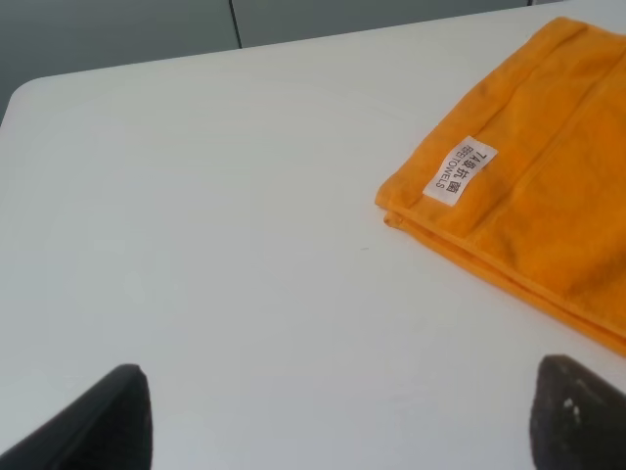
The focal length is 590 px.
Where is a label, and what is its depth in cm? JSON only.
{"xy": [460, 169], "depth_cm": 49.5}
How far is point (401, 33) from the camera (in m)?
0.663
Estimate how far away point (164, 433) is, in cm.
38.9
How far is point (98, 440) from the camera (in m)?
0.088
